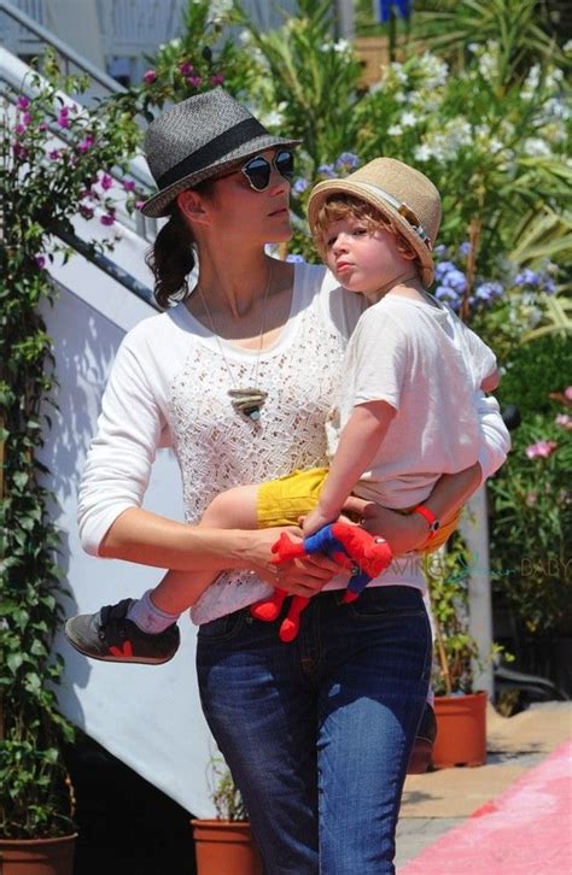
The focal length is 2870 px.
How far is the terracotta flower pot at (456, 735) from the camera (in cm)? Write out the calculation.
Endpoints: (459, 695), (459, 767)
Actual span ~ 30.5 cm
Span in the image = 767 - 695 = 72 px
Depth = focal length * actual span / span in the image = 2870 * 30.5 / 72 = 1215.8 cm
